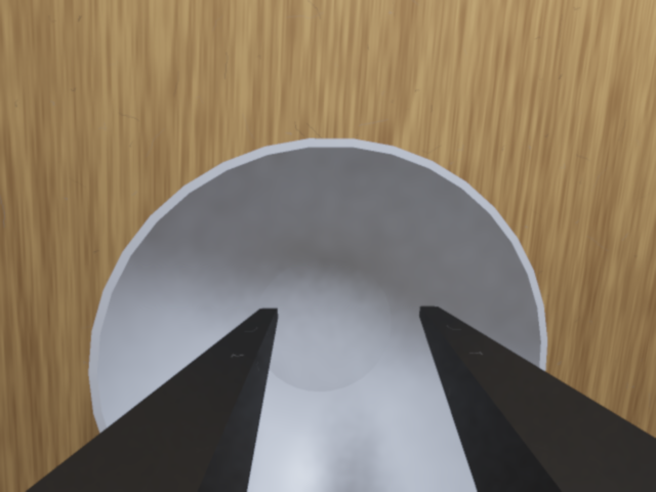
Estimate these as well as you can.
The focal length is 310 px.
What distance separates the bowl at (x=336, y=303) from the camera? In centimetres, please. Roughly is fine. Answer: 18 centimetres
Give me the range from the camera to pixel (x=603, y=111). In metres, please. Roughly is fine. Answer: 0.18 metres
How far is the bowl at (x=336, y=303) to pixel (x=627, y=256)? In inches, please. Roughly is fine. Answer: 7 inches
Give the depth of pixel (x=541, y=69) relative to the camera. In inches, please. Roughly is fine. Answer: 7 inches
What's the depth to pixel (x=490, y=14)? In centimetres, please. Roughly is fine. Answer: 17 centimetres
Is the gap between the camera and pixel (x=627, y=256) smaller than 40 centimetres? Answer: yep
